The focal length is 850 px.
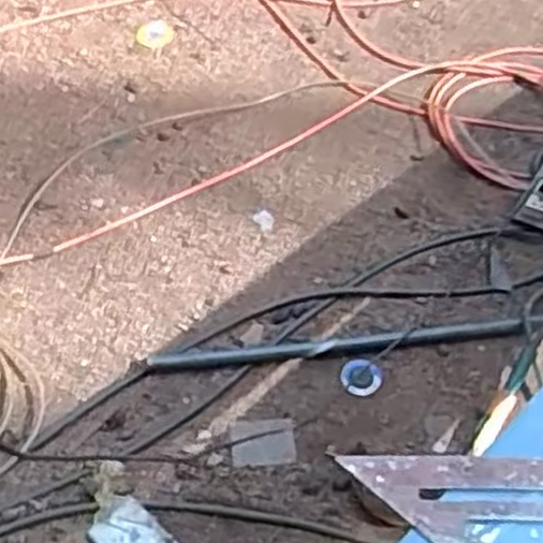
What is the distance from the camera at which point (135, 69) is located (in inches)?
81.82

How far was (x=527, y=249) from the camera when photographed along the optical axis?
1759 millimetres

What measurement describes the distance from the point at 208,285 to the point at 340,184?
40.0 cm

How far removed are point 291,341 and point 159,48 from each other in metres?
0.915

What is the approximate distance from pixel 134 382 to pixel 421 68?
1105 millimetres

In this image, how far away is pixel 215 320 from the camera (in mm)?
1618

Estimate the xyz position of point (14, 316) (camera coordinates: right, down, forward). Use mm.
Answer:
(-489, 85, 1614)

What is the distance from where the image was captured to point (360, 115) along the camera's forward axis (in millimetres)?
1993

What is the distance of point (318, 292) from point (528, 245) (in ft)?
1.511

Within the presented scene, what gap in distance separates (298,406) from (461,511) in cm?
86.2

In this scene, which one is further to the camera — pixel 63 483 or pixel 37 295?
pixel 37 295

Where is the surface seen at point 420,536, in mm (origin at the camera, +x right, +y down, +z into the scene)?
(112, 199, 650)

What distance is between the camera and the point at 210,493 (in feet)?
4.639

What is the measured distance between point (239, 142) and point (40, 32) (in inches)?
25.29

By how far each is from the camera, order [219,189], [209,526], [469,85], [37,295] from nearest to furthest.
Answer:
1. [209,526]
2. [37,295]
3. [219,189]
4. [469,85]

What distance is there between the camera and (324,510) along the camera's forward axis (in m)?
1.396

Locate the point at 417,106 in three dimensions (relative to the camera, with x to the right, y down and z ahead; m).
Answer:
(0.348, -0.392, 2.025)

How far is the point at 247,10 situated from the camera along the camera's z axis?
2.223 meters

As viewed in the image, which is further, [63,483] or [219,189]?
[219,189]

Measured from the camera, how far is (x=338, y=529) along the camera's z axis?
1372mm

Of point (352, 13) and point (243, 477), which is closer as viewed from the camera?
point (243, 477)

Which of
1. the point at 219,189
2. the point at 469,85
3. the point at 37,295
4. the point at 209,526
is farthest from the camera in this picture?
the point at 469,85

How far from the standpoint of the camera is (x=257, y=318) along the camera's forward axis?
161.8cm
